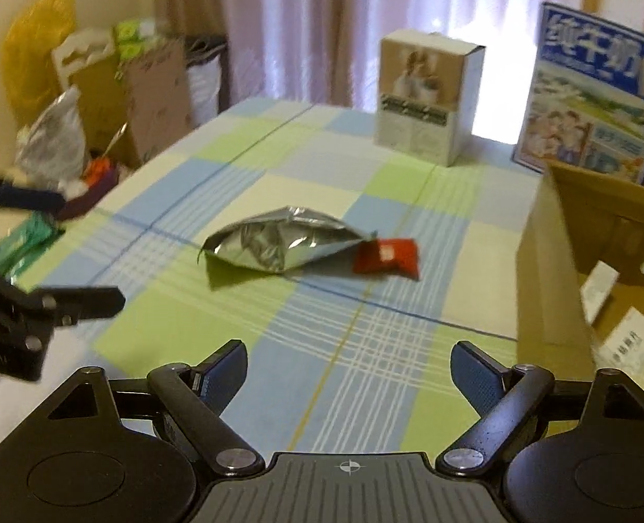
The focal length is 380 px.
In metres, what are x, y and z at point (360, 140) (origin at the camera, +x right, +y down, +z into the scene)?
(0.062, -0.196, 0.606)

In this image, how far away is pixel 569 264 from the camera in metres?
0.208

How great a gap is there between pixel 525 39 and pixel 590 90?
0.897 metres

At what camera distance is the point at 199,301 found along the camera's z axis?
1.176 ft

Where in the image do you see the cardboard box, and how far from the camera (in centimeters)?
(619, 226), 31.3 centimeters

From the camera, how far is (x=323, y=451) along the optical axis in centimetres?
25.1

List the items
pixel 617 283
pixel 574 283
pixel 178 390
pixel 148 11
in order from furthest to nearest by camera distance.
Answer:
pixel 148 11
pixel 617 283
pixel 574 283
pixel 178 390

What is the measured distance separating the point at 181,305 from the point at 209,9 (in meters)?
1.616

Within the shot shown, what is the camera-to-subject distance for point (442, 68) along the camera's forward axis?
0.452 m

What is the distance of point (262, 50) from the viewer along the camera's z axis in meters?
1.432

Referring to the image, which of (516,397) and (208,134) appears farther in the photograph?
(208,134)

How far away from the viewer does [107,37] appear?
3.834 feet

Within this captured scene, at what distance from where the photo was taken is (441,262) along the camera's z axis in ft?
1.292

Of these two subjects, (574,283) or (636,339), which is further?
(636,339)

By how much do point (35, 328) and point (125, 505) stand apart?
0.359ft

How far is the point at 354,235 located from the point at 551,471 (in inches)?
12.50

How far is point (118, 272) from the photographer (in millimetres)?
389

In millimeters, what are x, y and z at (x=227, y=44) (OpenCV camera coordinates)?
(-415, -909, 1426)
